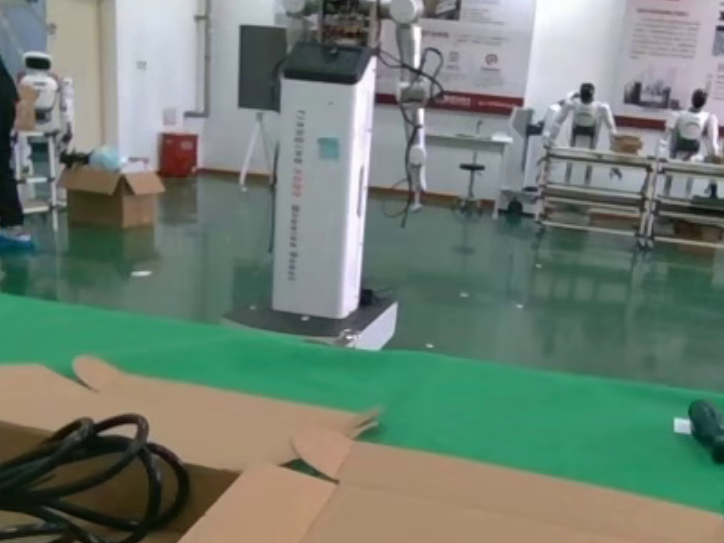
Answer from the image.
Seen from the camera, the glossy hall floor @ (618,303) lies at a depth of 4.2 m.
The distance from the camera to pixel (480,8) is 6.4 m.
Pixel (348,49) has a depth from the camera of 2.6 m.
The distance from pixel (348,49) to the glossy hall floor @ (618,303) is 2.5 m.
